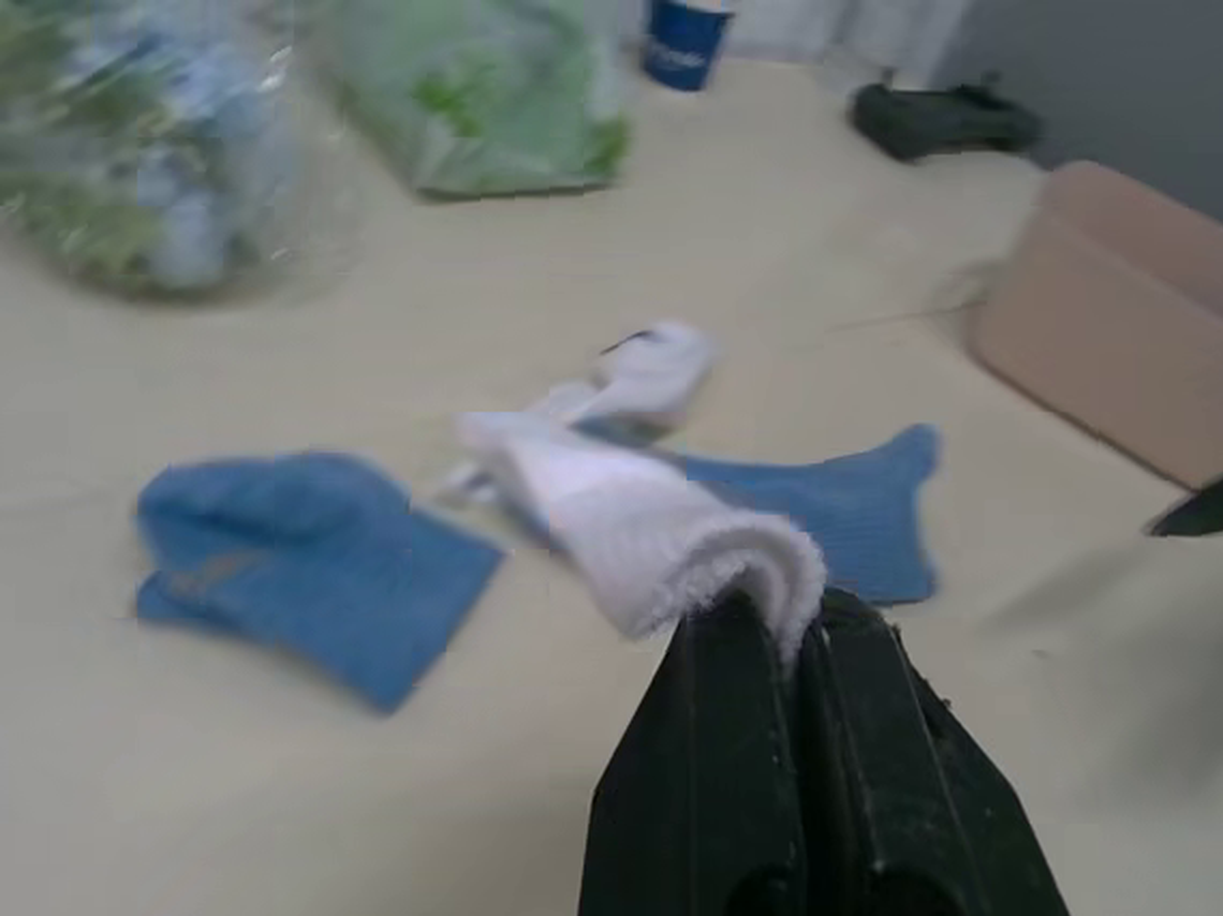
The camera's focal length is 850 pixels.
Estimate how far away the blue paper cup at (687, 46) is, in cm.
68.7
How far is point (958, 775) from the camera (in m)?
0.07
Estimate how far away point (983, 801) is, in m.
0.06
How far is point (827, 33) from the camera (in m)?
0.87
